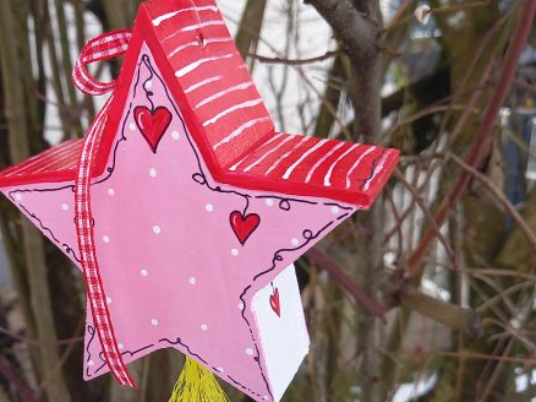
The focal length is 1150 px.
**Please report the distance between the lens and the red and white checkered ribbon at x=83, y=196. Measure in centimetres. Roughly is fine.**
48

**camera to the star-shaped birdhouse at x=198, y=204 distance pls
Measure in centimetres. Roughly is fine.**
47

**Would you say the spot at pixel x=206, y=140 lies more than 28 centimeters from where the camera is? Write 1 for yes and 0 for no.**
1

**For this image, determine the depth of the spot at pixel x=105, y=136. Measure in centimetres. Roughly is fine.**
49

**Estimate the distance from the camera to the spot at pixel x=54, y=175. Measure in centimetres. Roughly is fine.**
50

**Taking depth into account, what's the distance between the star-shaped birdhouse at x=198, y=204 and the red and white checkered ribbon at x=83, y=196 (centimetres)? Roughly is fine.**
5

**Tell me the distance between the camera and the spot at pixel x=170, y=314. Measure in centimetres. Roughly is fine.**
51

